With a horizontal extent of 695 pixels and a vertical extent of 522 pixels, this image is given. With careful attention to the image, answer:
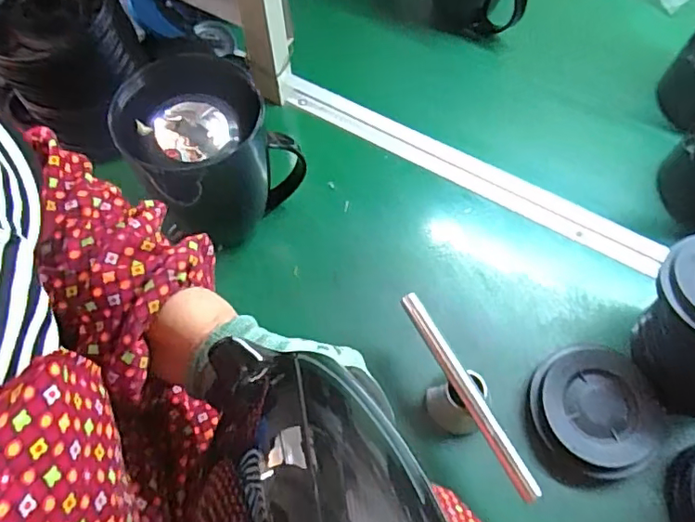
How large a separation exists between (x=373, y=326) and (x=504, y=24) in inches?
18.88

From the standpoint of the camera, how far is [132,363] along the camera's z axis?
1.113ft

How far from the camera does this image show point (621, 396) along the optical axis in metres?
0.526

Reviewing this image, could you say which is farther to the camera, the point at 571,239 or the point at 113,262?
the point at 571,239

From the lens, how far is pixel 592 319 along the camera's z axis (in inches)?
22.96

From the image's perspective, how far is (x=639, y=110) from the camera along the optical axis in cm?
71.4

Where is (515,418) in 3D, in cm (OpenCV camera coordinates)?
(16.5, 15.4, 54.0)

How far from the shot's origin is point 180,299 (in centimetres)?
35.7

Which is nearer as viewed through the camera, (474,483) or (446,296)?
(474,483)

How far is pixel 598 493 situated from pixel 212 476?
366mm

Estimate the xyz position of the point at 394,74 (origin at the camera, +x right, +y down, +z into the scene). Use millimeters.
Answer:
(72, -283, 825)

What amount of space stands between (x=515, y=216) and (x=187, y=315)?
0.423 m

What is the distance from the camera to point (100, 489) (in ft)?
0.907

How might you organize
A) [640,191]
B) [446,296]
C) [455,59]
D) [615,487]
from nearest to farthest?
1. [615,487]
2. [446,296]
3. [640,191]
4. [455,59]

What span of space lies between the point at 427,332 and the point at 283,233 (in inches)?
8.65

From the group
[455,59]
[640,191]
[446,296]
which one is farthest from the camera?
[455,59]

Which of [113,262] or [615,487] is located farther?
[615,487]

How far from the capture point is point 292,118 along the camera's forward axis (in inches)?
27.33

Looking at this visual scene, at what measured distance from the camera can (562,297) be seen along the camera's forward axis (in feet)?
1.945

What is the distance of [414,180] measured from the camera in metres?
0.658

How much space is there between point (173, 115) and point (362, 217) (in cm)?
24.3

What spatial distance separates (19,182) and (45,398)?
14.2 centimetres

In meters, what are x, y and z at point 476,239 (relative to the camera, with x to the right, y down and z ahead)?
(0.148, -0.026, 0.624)
